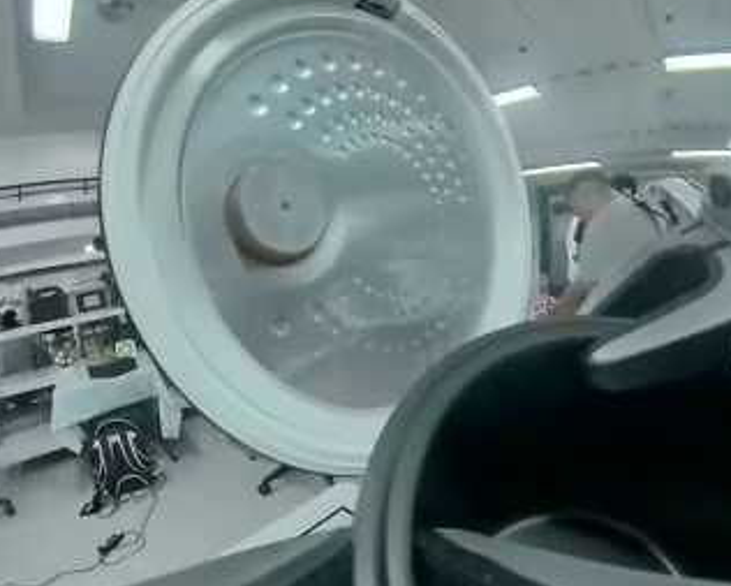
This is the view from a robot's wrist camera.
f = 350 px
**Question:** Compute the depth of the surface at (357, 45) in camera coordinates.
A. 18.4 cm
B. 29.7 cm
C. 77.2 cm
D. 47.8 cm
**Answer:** A. 18.4 cm

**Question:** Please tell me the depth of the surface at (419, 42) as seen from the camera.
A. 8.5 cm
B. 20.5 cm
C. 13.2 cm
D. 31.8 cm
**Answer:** B. 20.5 cm

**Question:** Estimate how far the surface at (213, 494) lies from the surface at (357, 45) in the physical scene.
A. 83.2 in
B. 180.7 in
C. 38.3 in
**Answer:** A. 83.2 in

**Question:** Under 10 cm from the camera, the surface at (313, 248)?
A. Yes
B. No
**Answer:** B. No

